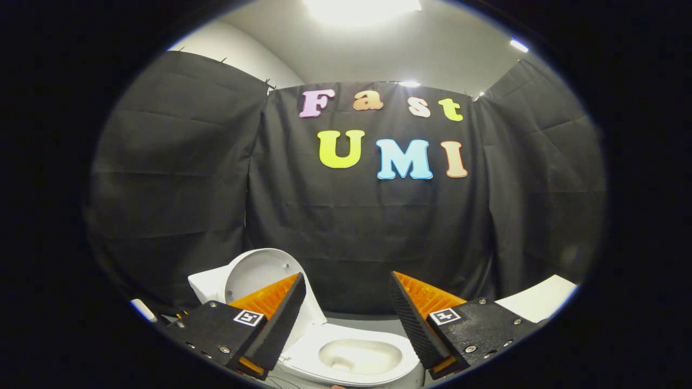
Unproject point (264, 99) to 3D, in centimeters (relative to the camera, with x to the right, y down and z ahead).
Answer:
(-76.3, -103.4, 116.1)

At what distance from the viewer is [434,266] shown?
95.1 cm

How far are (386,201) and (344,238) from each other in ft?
1.15

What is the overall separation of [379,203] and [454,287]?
0.88m

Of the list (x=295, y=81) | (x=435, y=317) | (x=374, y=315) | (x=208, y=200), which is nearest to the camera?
(x=435, y=317)

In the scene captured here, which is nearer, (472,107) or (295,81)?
(472,107)

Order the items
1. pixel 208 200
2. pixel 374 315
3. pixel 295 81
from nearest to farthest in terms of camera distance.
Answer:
pixel 208 200 < pixel 374 315 < pixel 295 81

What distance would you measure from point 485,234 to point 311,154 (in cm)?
127.6

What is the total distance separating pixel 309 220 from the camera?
106.7cm

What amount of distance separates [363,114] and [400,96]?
366 mm

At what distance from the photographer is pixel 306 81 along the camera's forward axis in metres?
2.43

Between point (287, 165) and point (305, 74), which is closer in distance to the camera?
point (287, 165)

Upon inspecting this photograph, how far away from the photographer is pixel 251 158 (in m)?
1.10

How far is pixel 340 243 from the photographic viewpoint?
1026 millimetres

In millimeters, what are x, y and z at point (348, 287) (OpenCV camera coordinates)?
(-17, 620, 996)

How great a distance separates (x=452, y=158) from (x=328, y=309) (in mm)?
1454

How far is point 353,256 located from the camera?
1007mm

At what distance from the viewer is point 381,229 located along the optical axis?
3.308 feet

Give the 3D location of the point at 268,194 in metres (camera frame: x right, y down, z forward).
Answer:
(-0.545, -0.058, 1.088)

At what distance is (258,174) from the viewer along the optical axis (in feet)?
3.56

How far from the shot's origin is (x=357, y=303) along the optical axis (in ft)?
3.24

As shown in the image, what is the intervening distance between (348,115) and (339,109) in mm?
103

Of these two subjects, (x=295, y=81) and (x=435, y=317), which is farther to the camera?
(x=295, y=81)
